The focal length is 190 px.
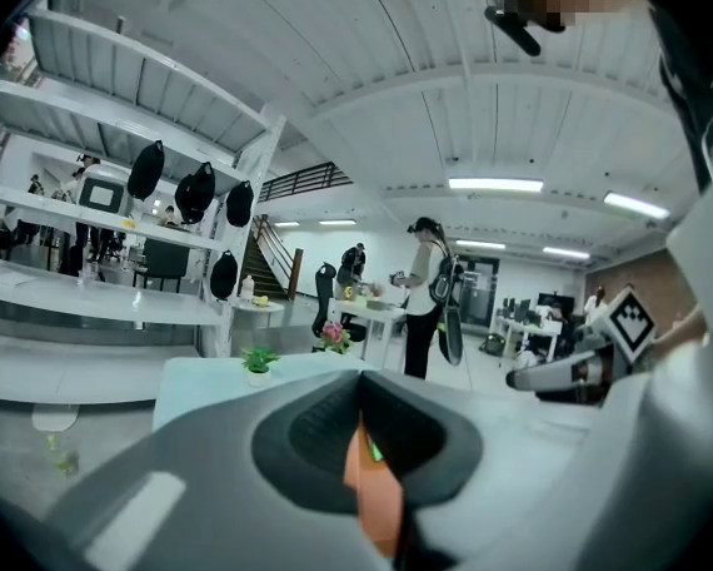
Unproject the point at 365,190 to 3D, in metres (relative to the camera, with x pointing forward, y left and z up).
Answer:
(3.075, -0.166, 1.652)

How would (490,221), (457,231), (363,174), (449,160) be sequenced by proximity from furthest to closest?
(457,231) → (490,221) → (363,174) → (449,160)

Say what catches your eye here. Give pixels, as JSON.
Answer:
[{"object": "orange container", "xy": [375, 498]}]

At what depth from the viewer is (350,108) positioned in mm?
1466

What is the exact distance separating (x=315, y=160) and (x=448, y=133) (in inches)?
162.53

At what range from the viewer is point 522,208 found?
8.804 feet

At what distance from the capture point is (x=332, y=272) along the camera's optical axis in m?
2.206

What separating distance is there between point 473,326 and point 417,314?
17.474 feet

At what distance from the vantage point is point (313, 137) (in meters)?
1.882

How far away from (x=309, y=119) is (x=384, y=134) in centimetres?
94.7

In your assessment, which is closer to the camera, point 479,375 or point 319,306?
point 319,306

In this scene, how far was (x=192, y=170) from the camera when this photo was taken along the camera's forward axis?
78.2 cm

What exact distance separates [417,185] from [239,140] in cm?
285.8

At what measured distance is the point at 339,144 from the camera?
2.196m

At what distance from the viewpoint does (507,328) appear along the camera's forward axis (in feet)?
13.630

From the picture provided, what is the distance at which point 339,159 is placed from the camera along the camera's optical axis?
233.9cm

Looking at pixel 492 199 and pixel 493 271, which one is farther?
pixel 493 271

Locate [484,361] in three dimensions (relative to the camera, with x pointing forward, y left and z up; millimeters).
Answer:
(2904, -2290, -1377)
